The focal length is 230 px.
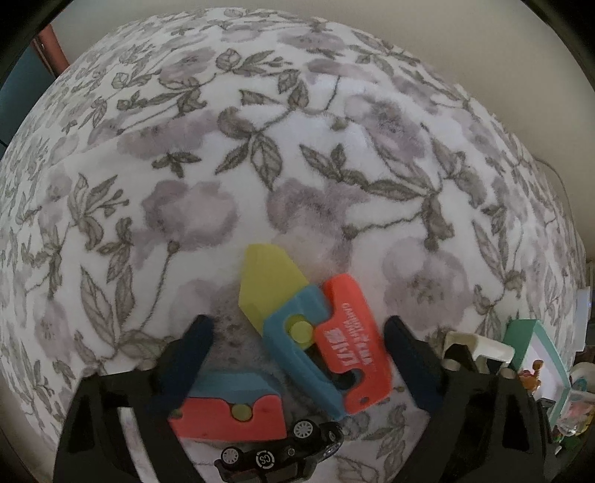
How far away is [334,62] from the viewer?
0.160 metres

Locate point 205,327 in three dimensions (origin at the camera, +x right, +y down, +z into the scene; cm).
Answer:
(-4.2, 3.3, 9.5)

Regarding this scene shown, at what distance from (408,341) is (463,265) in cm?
9.1

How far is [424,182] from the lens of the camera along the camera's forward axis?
0.140 m

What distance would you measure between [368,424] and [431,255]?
11.6cm

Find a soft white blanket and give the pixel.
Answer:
(297,167)

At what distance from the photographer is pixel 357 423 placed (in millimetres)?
109

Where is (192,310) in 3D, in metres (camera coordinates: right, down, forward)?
(-0.057, 0.030, 0.114)

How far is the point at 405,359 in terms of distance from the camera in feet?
0.273

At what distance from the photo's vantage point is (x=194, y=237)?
0.121 meters

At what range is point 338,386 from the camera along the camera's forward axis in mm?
97

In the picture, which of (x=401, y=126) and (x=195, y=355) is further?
(x=401, y=126)

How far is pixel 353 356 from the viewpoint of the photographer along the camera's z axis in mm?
97

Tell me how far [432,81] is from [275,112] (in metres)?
0.209

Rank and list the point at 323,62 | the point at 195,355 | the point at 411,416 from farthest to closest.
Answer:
1. the point at 323,62
2. the point at 411,416
3. the point at 195,355

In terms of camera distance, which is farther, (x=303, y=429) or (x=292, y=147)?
(x=292, y=147)

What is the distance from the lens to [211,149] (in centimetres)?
13.1
